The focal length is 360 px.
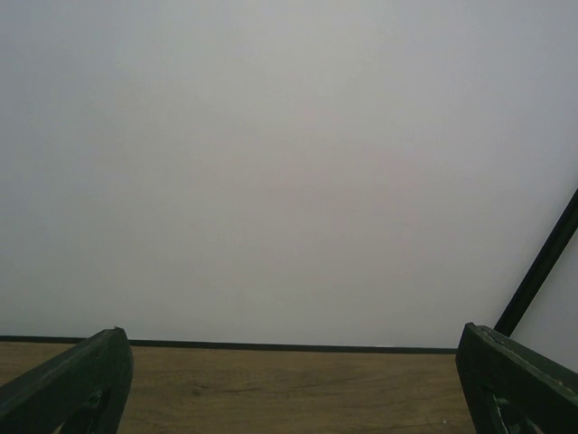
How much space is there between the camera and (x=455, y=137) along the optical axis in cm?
63.2

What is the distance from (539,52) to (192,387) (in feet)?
2.62

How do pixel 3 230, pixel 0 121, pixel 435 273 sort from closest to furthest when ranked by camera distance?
pixel 0 121
pixel 3 230
pixel 435 273

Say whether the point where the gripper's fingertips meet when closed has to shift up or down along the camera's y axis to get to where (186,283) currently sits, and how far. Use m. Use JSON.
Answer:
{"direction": "down", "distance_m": 0.071}

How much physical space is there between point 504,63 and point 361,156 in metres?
0.29

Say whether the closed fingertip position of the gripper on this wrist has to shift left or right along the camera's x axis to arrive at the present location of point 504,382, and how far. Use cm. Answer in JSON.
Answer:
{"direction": "right", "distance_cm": 4.5}

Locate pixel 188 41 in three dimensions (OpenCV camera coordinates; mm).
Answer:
(-133, -227, 447)

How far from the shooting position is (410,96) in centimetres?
57.2

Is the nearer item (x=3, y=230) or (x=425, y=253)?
(x=3, y=230)

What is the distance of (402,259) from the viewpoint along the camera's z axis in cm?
71.3

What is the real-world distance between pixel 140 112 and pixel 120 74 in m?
0.05

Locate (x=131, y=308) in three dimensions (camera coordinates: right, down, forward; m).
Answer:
(-0.265, 0.145, 0.577)

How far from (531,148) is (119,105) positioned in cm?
74.0

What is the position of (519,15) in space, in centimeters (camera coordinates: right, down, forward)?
(36.9, -33.2, 56.9)

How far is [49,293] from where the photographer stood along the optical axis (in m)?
0.53

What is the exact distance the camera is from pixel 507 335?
2.940 ft

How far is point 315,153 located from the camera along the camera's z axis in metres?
0.56

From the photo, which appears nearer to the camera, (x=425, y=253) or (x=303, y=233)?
(x=303, y=233)

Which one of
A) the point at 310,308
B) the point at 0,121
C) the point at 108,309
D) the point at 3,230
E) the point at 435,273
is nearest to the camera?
the point at 0,121

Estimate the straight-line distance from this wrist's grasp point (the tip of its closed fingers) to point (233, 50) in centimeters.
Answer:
46.0

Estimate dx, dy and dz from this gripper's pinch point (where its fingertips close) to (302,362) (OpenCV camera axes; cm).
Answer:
(1.7, 22.7, 55.7)

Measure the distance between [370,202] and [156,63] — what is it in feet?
1.32

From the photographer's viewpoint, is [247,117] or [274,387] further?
[274,387]

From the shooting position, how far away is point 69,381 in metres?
0.07

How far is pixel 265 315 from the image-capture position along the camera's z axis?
2.174 feet

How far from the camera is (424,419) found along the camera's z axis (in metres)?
0.61

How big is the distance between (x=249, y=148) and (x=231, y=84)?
0.306 feet
